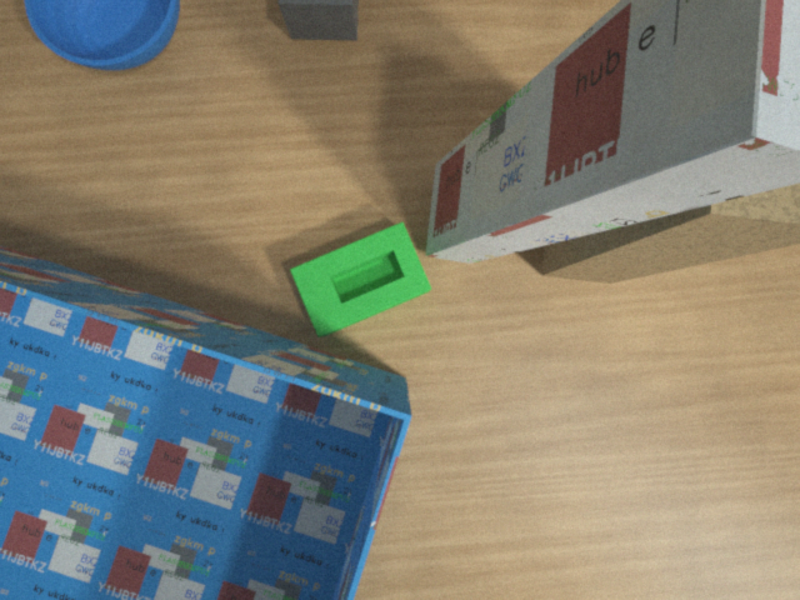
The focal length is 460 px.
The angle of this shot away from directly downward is 4 deg.
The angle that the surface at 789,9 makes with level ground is 16 deg.
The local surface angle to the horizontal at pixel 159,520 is 0 deg.
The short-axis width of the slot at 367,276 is 1.6cm.
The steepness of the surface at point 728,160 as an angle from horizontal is 90 deg.
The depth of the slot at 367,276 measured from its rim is 1.4cm.
